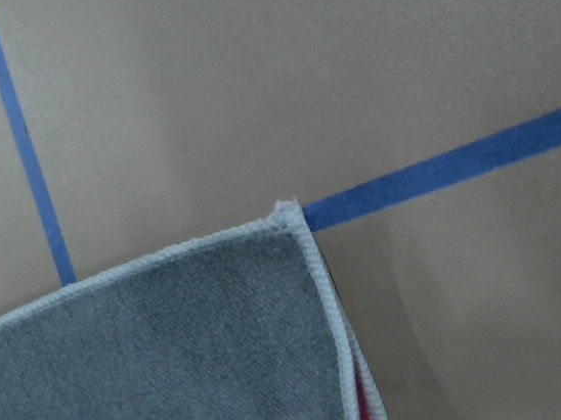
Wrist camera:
Check whether the distance from the camera to pixel (207, 216) exceeds 0.1 m. Reply YES or NO.

YES.

What is the true 3D distance from pixel (156, 295) to pixel (26, 154)?

0.101 m.

Along the viewing direction, how far away is pixel (156, 295)?

0.192 m.

Is pixel (533, 289) less than 0.07 m out from the lens? Reply YES or NO.

NO.

Distance of pixel (214, 346) from the lens?

0.183 m.

How much extra depth does pixel (16, 173) have over pixel (219, 332)?

0.050 m.

